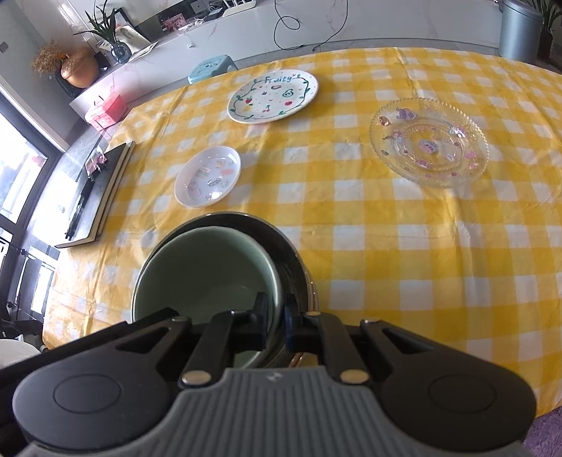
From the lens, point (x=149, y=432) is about 3.5 cm away.
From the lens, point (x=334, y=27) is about 112.0 cm away.
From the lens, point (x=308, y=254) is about 25.7 cm away.
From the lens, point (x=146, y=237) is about 33.1 cm away.
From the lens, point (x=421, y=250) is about 22.6 cm away.
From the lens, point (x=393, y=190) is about 26.2 cm away.
